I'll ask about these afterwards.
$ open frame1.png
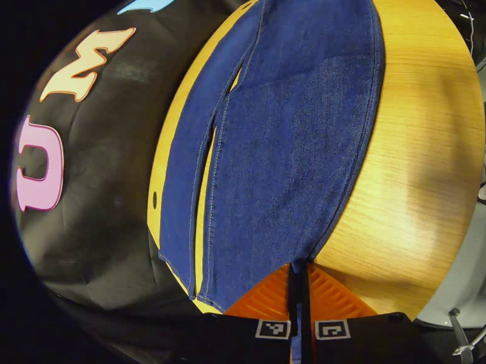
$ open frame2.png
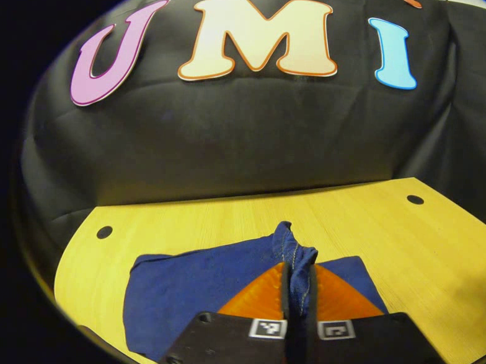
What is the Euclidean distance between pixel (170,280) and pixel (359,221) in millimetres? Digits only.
397
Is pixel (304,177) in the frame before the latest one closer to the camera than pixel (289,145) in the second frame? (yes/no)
Yes
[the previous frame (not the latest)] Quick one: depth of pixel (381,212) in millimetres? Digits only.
94
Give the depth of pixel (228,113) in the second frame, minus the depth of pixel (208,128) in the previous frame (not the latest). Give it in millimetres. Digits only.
104
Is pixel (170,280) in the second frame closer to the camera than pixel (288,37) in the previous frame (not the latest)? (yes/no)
No
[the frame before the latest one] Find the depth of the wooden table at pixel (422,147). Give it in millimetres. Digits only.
75
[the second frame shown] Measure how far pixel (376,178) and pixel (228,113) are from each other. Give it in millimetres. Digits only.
489
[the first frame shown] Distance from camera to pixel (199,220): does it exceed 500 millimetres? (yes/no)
No
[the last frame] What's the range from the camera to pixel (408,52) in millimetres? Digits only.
290
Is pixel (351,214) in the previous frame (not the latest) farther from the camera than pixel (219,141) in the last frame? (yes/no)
No
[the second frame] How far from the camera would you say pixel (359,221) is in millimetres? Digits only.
369
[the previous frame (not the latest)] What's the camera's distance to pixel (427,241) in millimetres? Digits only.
68
